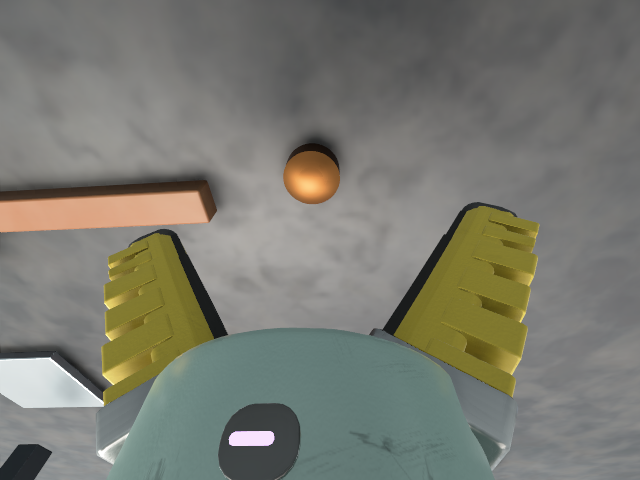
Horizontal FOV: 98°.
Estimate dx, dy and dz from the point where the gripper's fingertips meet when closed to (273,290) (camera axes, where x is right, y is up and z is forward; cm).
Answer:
(-4.2, -4.4, 14.2)

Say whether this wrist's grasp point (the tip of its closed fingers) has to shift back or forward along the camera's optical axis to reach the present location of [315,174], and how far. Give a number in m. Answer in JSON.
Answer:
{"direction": "forward", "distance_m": 0.050}

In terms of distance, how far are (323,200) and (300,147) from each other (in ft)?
0.119

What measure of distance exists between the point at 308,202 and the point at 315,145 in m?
0.036

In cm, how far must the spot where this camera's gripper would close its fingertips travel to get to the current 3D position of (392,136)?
10.0

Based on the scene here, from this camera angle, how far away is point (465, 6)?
138mm

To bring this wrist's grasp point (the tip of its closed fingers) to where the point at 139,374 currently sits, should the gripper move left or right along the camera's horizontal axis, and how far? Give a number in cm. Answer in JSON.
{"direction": "left", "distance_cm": 3.8}

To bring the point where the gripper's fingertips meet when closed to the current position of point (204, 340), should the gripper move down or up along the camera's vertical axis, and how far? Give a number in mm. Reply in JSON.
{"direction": "down", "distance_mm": 21}

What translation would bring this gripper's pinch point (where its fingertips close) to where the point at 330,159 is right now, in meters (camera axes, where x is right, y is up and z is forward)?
(0.008, 0.052, 0.051)

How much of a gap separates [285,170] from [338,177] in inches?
1.31

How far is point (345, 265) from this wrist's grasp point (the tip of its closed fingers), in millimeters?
124

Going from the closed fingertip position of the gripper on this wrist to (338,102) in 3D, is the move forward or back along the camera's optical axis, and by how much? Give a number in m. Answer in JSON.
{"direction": "forward", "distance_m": 0.047}

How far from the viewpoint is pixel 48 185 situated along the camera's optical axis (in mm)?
204

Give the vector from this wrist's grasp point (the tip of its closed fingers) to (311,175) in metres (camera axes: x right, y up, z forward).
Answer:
(-0.004, 0.042, 0.051)

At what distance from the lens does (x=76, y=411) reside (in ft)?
1.420

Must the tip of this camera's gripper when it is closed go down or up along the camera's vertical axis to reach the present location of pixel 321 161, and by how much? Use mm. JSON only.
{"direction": "up", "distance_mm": 50}

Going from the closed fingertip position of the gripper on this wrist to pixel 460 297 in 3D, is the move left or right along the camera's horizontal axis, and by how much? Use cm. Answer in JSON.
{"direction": "right", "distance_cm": 3.6}

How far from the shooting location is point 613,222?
0.206 metres

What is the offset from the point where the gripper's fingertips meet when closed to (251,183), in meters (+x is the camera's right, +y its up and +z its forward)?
(-0.047, 0.043, 0.079)

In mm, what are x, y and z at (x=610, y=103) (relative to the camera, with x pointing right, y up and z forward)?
(166, 78, 160)
